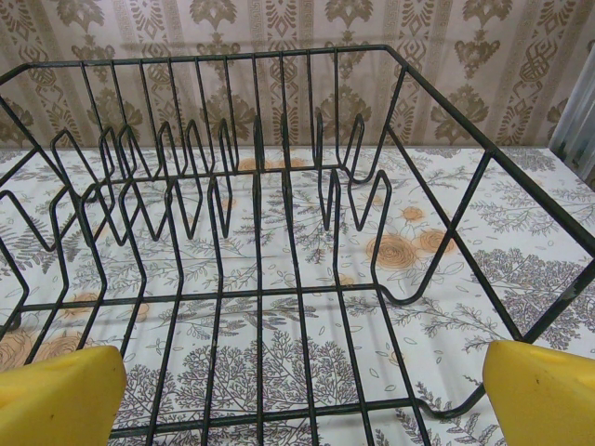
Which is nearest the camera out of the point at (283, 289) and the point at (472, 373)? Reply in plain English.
The point at (472, 373) is nearer.
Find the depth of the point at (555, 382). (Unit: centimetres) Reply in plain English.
It's roughly 7 centimetres from the lens.
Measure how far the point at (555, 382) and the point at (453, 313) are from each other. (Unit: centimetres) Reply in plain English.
Estimated: 19 centimetres.
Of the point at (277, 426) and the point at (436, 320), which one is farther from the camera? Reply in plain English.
It would be the point at (436, 320).
